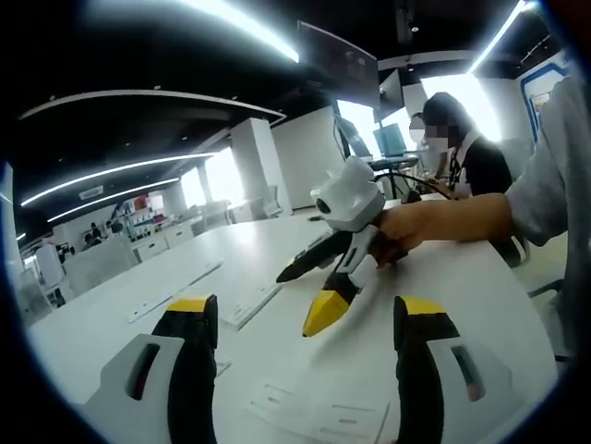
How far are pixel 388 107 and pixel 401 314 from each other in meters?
1.755

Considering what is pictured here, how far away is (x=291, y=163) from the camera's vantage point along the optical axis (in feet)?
15.296

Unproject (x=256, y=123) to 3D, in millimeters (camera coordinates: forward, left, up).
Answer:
(3953, 1063, 2058)

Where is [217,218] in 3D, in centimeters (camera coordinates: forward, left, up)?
(248.6, 117.5, -4.4)

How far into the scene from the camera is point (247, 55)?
2043mm

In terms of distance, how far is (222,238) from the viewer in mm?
773

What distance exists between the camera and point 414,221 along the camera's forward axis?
0.230m

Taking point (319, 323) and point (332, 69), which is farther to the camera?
point (332, 69)

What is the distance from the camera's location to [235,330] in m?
0.207

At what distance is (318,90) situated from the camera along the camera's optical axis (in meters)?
0.672

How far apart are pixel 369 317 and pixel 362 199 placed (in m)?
0.134

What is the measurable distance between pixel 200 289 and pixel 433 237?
1.405ft

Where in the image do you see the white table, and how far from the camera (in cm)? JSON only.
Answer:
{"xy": [462, 287], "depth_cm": 16.2}

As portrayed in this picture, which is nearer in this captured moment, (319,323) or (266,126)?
(319,323)

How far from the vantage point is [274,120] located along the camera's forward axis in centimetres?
455.0

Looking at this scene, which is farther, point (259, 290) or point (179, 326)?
point (259, 290)

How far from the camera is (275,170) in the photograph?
424.9cm

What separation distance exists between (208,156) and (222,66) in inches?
132.38
